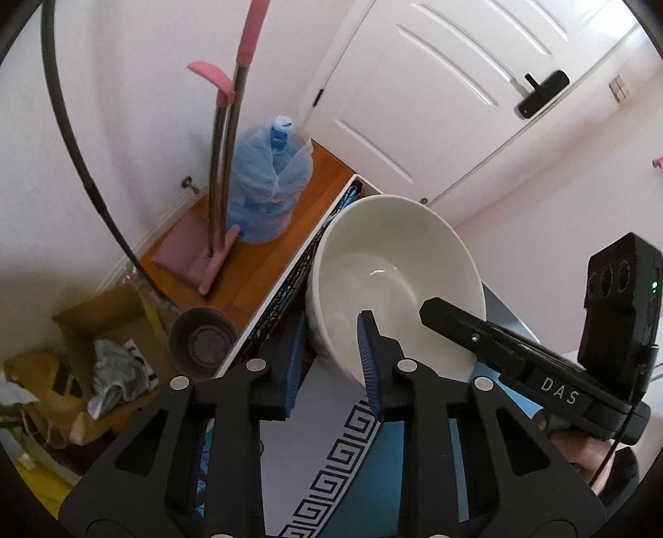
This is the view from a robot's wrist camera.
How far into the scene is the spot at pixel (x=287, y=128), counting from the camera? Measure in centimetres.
Approximately 56.8 cm.

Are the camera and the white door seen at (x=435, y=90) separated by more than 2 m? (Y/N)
N

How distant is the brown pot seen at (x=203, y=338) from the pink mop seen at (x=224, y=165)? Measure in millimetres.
approx 608 mm

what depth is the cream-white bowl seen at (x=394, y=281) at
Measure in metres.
Looks like 0.163 m.

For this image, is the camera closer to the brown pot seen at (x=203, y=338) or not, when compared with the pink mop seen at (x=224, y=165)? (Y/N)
N

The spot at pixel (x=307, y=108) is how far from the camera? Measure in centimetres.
It's 105.3 cm away.

